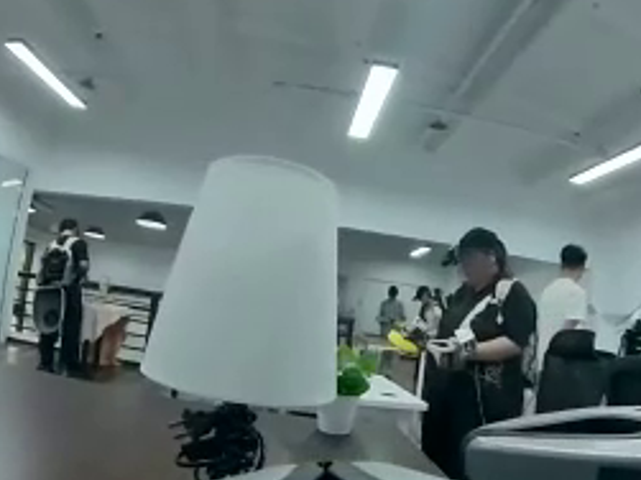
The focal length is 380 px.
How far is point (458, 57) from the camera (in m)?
3.296
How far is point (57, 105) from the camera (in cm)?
438.5
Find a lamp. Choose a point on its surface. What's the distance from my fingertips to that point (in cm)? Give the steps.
Where the fingertips would meet: pixel (339, 461), depth ≈ 11.0 cm
Lamp: pixel (248, 282), depth ≈ 27.6 cm
Forward = object depth - fingertip depth = 27.6 - 11.0 = 16.6 cm
Right of the fingertips ≈ -5.4 cm
Down from the fingertips ≈ -5.5 cm
Total distance = sqrt(forward^2 + right^2 + down^2) = sqrt(16.6^2 + (-5.4)^2 + (-5.5)^2) = 18.3 cm
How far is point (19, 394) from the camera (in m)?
0.707
